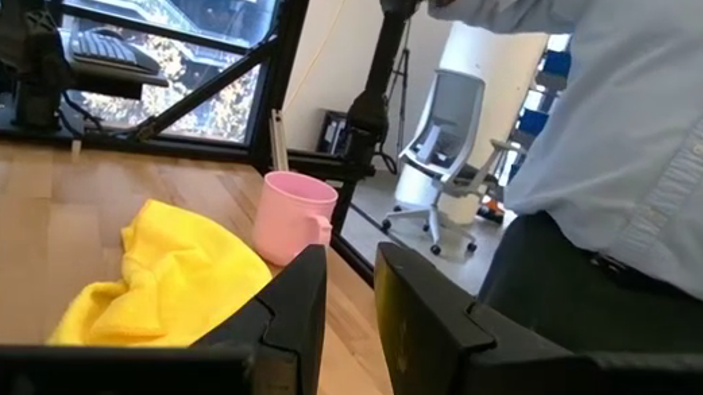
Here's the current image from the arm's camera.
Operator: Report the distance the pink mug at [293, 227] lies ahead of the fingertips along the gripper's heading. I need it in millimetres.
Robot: 334 mm
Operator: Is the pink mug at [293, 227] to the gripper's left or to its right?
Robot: left
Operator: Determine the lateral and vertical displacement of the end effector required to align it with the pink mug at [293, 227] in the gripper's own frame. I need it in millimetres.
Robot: left 30 mm; down 150 mm
